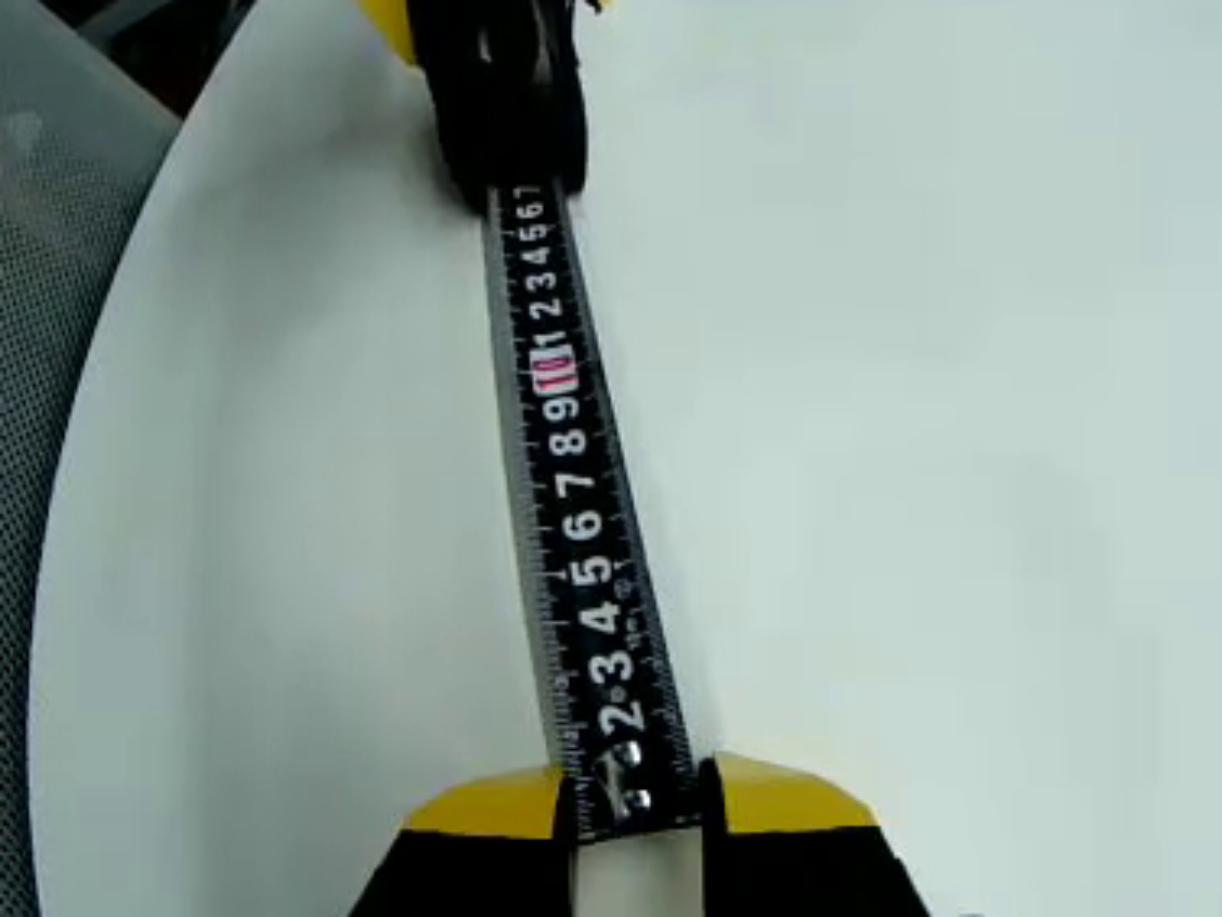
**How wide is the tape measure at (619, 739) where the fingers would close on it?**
about 2.5 cm

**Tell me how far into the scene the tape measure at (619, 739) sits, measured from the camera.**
about 12.2 cm

